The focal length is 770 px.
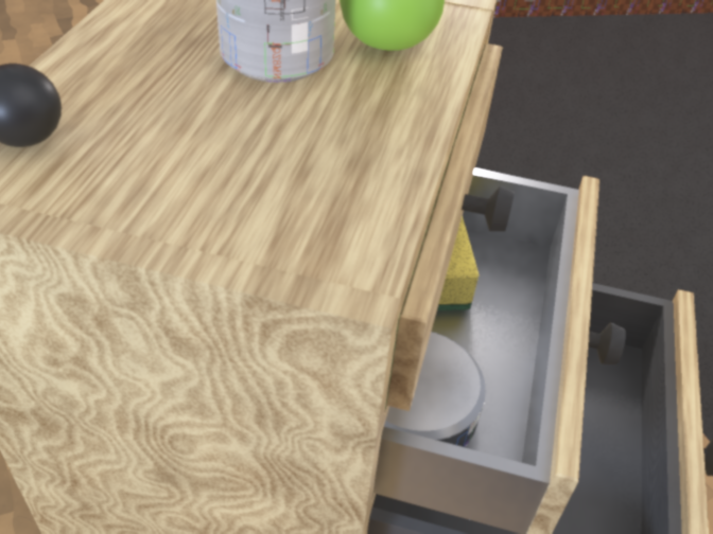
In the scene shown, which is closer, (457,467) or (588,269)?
(457,467)

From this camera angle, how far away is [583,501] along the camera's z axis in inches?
21.92

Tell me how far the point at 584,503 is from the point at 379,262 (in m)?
0.320

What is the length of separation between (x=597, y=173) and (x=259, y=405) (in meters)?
2.562

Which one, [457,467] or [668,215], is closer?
[457,467]

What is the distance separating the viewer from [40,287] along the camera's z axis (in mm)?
355

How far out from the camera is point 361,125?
0.410 metres

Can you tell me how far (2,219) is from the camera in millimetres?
341

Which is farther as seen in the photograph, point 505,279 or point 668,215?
point 668,215

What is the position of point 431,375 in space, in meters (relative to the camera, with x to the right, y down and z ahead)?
(0.046, 0.067, 0.473)

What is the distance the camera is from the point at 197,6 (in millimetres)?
495

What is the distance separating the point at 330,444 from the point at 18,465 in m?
0.241

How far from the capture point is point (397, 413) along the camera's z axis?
45.1cm

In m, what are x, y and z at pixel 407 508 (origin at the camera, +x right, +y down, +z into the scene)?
(0.037, 0.172, 0.545)

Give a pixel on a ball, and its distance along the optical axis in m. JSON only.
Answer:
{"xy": [16, 105], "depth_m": 0.352}

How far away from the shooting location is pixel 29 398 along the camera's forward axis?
16.98 inches

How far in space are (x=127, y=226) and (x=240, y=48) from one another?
0.133 metres

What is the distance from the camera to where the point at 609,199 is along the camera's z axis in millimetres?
2630
